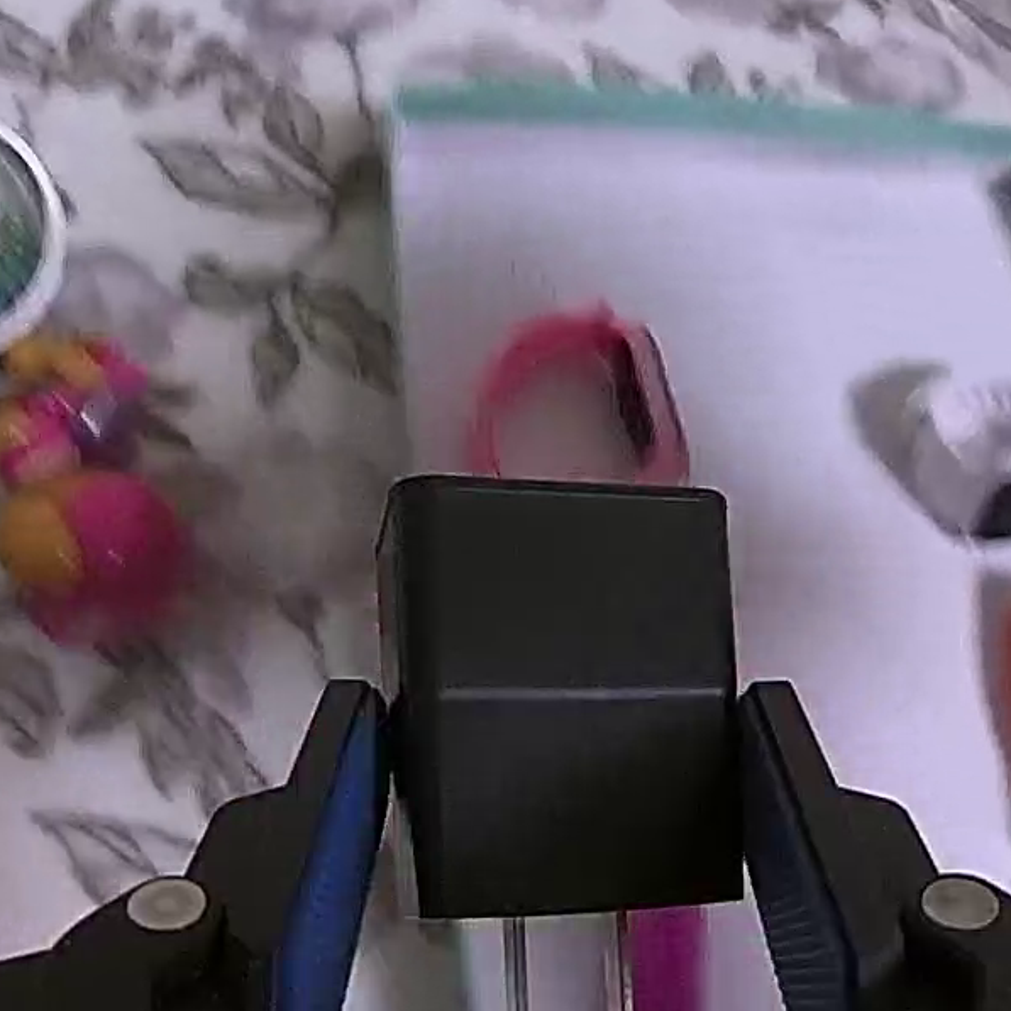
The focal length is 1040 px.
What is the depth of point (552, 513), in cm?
12.0
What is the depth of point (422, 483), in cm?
12.0
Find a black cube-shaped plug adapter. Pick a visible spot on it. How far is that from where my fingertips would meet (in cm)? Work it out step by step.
Where the fingertips would meet: pixel (547, 715), depth ~ 13.1 cm
Black cube-shaped plug adapter: pixel (557, 690), depth ~ 11.1 cm
Forward = object depth - fingertip depth = 11.1 - 13.1 = -2.0 cm
Right of the fingertips ~ 0.1 cm
Down from the fingertips ~ -0.8 cm
Distance = sqrt(forward**2 + right**2 + down**2) = sqrt((-2.0)**2 + 0.1**2 + (-0.8)**2) = 2.2 cm
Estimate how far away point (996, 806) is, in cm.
23.9
